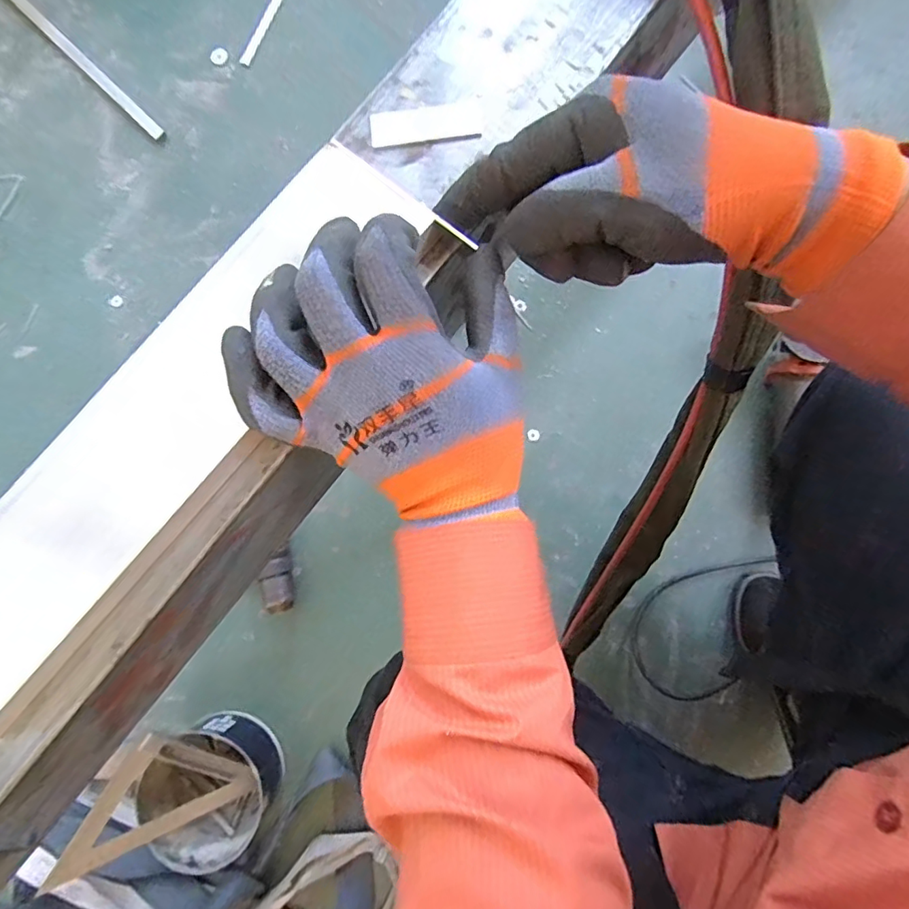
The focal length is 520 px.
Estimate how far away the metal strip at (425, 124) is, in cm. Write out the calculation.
Edge pixels: (370, 131), (482, 119)
Real size ≈ 6.3 cm
Size in the image = sqrt((482 - 370)^2 + (131 - 119)^2) = 113 px
Depth = focal length * real size / size in the image = 520 * 6.3 / 113 = 29.0 cm
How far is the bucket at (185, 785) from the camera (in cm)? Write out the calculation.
Edge pixels: (272, 731), (152, 855)
Real size ≈ 22.7 cm
Size in the image = sqrt((272 - 152)^2 + (855 - 731)^2) = 173 px
Depth = focal length * real size / size in the image = 520 * 22.7 / 173 = 68.2 cm
